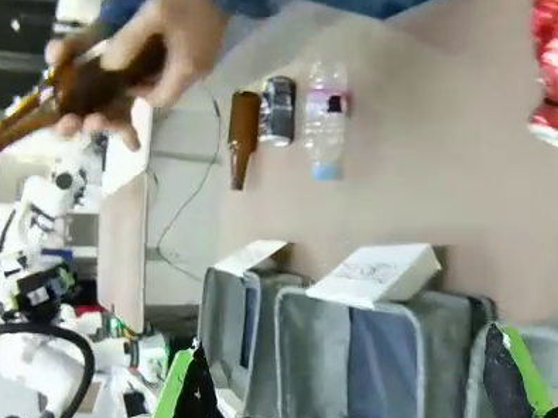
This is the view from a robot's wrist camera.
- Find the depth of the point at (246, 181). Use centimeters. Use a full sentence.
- The estimated depth of the point at (246, 181) from the camera is 103.8cm.
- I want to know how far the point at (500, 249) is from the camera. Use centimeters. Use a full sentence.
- Seen from the camera, the point at (500, 249) lies at a depth of 46.9cm.
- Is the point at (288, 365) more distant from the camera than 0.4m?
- yep
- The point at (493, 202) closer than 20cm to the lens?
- nope
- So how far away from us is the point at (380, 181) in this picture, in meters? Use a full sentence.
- The distance between the lens and the point at (380, 181) is 0.647m.
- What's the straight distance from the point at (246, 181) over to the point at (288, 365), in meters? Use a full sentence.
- The distance from the point at (246, 181) to the point at (288, 365) is 0.460m.
